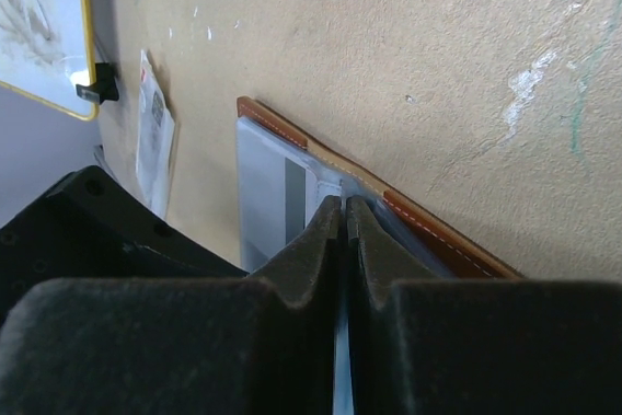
The left/right gap between the gripper fingers and the small white packet measures 14.9 centimeters to the left.
The approach-axis offset between the TCP and the small white packet is 15.2 centimeters.
